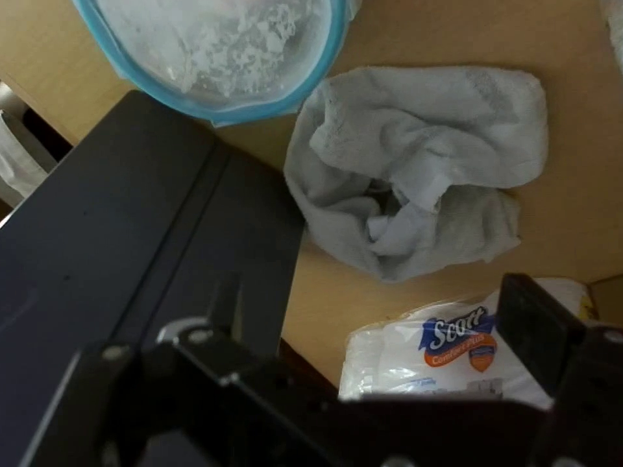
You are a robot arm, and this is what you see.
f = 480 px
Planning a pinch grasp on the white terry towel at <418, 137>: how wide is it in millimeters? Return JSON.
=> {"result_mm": 191}
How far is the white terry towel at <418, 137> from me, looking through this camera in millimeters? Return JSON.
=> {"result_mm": 345}
